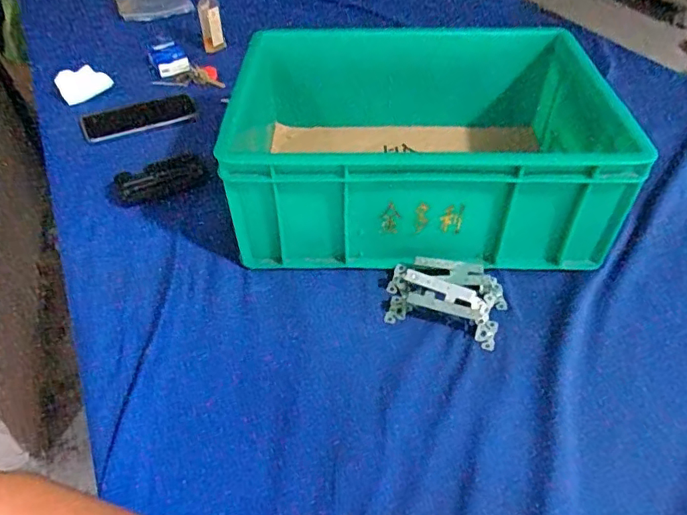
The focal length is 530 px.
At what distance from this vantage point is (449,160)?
0.472 metres

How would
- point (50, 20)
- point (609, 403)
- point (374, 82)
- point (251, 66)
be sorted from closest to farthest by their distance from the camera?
point (609, 403) → point (251, 66) → point (374, 82) → point (50, 20)

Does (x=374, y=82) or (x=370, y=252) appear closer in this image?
(x=370, y=252)

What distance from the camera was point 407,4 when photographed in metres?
1.475

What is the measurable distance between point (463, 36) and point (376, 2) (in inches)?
35.48

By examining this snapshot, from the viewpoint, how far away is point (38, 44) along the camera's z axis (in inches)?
50.64

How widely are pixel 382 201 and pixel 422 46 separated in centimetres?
27.3

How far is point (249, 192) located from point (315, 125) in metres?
0.286

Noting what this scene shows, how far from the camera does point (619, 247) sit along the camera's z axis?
583 millimetres

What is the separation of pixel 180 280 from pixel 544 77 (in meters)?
0.536

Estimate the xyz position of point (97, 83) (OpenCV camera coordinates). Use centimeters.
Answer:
(-37.9, -26.8, 81.3)

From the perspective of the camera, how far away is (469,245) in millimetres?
551

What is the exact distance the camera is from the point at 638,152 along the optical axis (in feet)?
1.527

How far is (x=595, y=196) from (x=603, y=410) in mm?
195

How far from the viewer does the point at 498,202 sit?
508mm

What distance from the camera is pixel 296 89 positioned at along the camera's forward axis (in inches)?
26.95

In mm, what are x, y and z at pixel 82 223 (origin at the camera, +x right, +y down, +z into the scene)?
(-297, -39, 601)

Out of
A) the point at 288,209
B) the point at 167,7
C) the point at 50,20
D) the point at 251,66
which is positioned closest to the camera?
the point at 288,209

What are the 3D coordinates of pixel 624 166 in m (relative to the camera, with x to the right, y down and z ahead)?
(0.251, -0.082, 0.472)

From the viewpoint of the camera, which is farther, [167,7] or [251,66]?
[167,7]

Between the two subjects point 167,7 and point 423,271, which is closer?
point 423,271

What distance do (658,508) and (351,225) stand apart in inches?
13.50

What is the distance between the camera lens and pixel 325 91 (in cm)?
70.0
